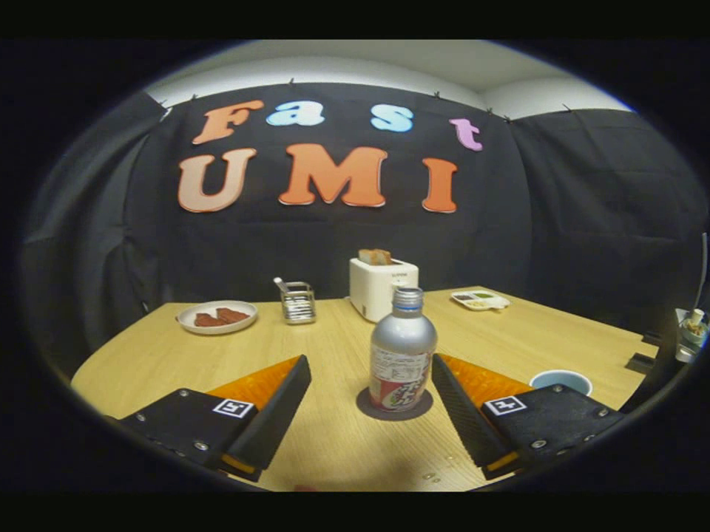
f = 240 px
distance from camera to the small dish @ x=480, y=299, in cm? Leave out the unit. 59.1
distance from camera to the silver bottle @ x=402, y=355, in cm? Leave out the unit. 19.6
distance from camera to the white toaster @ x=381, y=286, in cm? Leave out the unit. 46.3
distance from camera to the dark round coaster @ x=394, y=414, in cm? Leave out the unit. 22.1
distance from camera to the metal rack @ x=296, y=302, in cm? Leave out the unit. 46.8
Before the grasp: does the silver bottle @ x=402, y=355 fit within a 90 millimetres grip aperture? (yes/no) Yes
